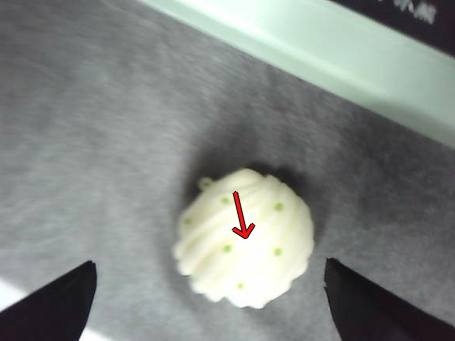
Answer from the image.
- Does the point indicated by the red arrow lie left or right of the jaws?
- Right for the point indicated by the red arrow.
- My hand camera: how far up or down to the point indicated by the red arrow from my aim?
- I'd say 0.6cm up.
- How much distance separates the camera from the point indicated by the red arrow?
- About 13.5cm.
